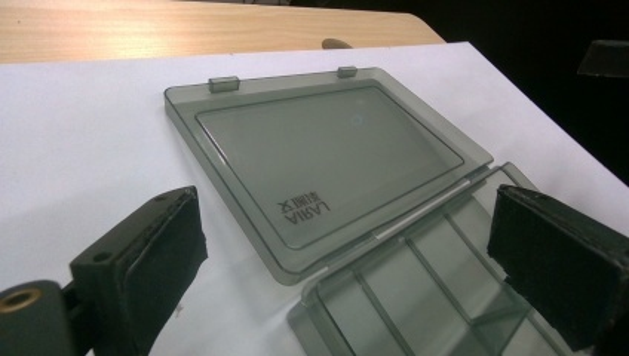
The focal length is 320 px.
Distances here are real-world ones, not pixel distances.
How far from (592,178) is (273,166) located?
0.403m

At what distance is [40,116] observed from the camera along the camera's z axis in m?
0.157

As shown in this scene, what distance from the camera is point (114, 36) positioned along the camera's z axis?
237mm

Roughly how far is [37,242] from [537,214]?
17.3cm

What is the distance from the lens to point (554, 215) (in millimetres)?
71

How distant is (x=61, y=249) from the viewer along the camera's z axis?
13.0 cm

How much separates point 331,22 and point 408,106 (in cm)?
16.5

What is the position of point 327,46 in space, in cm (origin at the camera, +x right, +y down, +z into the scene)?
(1.3, -14.6, 35.8)

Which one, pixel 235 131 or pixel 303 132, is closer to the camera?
pixel 235 131

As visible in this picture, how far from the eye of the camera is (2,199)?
132 mm

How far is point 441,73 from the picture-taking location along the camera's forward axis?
383 millimetres

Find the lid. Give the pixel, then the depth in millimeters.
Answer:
[327,149], 227 millimeters

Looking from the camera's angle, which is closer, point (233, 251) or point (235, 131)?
point (233, 251)

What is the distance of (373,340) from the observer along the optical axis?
160 mm

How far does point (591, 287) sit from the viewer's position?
6.1 centimetres

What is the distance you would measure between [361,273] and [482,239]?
115mm

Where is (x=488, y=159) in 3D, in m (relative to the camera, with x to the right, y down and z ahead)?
(0.166, -0.018, 0.306)

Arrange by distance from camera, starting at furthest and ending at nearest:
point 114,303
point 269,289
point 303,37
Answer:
1. point 303,37
2. point 269,289
3. point 114,303
